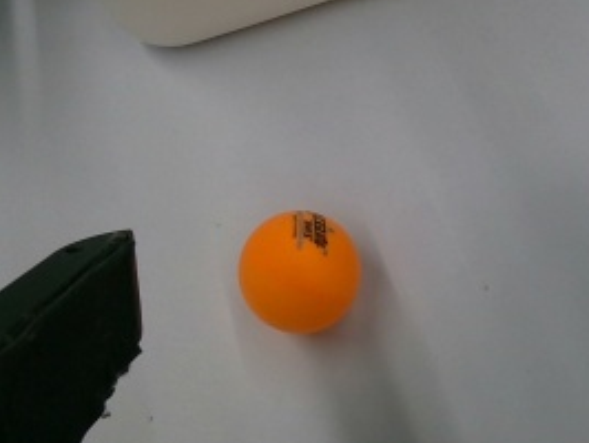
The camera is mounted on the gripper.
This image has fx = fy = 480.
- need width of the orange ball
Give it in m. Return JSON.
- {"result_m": 0.038}
